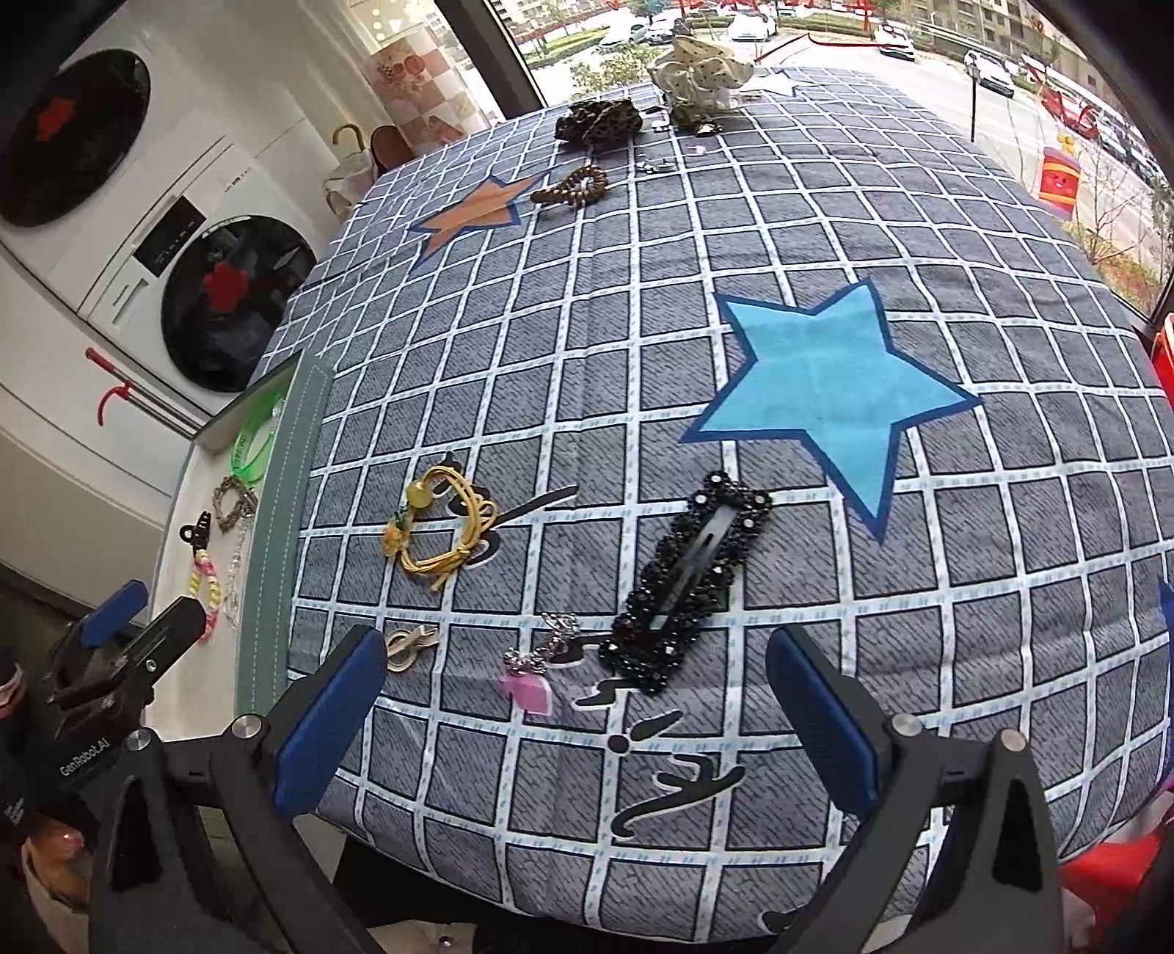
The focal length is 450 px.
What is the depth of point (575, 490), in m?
0.186
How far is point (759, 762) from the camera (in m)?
0.120
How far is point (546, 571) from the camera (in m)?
0.176
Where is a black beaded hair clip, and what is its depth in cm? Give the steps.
Pixel: (706, 541)
Edge pixels: (628, 678), (740, 483)
Size in pixels = √((740 - 628)² + (678 - 483)²) = 225 px
Real size ≈ 8.0 cm
Distance from the camera = focal length × real size / size in pixels = 450 × 8.0 / 225 = 16.0 cm
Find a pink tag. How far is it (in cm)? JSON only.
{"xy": [532, 690], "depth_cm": 15.7}
